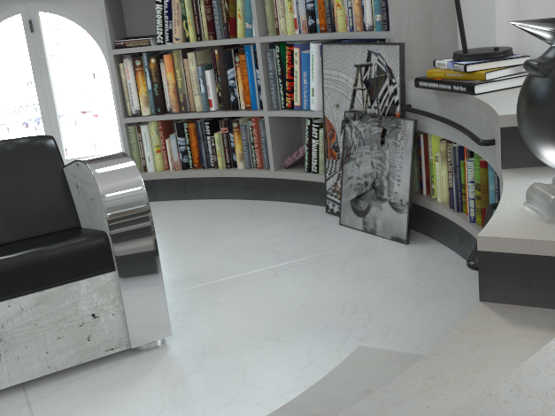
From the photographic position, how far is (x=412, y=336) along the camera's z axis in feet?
8.45

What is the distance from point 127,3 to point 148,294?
8.50 ft

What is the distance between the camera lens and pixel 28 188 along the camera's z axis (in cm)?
287

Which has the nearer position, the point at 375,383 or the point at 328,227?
the point at 375,383

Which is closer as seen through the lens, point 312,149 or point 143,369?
point 143,369

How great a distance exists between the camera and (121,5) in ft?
15.4

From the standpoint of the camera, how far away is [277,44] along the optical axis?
4158mm

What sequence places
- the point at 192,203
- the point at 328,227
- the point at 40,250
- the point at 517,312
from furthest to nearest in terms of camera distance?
the point at 192,203, the point at 328,227, the point at 40,250, the point at 517,312

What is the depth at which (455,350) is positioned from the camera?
1.71m

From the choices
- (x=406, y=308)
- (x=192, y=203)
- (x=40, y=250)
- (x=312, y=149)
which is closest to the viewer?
(x=40, y=250)

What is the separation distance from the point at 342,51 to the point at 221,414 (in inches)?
81.3

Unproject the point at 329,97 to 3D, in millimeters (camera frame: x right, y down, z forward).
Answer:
(258, -543, 3880)

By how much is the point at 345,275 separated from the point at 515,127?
1020mm

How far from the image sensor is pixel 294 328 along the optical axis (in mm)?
2742

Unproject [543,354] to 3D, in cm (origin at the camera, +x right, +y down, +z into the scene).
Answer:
(44, 24, 129)

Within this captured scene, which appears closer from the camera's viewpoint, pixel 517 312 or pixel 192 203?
pixel 517 312

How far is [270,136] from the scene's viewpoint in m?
4.29

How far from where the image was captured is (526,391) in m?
1.19

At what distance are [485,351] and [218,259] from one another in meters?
1.99

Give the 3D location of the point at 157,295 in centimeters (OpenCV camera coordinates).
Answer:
(-41, 30, 266)

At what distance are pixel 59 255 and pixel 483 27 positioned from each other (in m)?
2.07

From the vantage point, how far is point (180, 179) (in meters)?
4.62

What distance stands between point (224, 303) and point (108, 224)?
0.68 m
